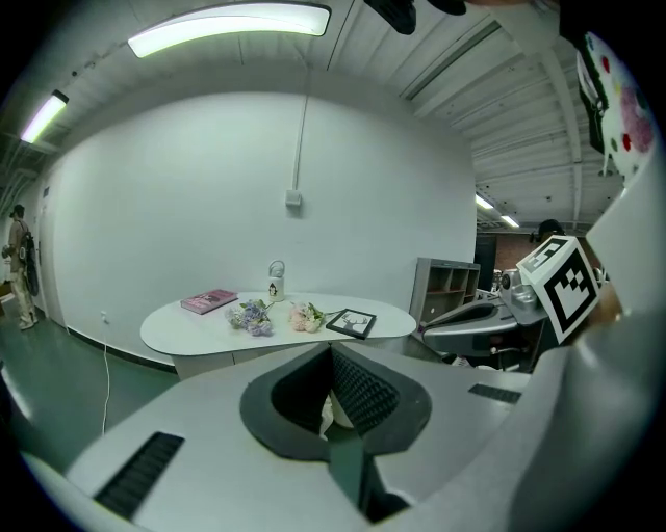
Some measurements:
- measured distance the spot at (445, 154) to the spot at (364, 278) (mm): 1545
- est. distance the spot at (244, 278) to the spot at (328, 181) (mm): 806
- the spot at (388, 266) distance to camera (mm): 1122
